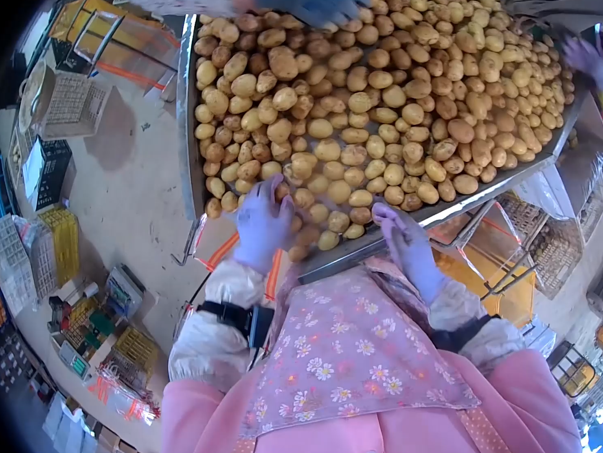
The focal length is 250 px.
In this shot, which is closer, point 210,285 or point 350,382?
point 350,382

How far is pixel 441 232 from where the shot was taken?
3.318ft

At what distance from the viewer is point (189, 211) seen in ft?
1.496

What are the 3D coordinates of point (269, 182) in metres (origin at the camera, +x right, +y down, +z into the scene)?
(-0.055, -0.072, 0.408)

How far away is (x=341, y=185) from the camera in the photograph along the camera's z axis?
18.56 inches

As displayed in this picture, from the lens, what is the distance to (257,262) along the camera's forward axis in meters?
0.383

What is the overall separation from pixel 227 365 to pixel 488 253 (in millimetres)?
954

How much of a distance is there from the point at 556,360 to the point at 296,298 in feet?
11.142

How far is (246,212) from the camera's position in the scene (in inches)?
15.92

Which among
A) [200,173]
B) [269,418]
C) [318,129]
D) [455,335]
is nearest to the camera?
[269,418]

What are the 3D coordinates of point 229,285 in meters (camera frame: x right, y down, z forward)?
(-0.110, 0.086, 0.355)

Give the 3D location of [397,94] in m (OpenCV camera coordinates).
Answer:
(0.164, -0.243, 0.384)

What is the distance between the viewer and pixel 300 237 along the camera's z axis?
1.694ft

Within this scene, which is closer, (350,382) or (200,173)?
(350,382)

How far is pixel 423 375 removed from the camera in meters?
0.192

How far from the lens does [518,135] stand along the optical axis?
37.6 cm

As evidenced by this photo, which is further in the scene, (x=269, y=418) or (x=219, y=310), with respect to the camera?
(x=219, y=310)

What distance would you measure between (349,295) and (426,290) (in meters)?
0.128

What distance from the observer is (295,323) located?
0.319 m

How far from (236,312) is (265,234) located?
12.8 cm

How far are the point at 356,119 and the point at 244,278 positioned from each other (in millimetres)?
335

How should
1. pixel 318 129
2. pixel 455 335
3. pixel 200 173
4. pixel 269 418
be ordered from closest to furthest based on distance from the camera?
pixel 269 418, pixel 455 335, pixel 318 129, pixel 200 173

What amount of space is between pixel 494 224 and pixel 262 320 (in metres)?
0.892
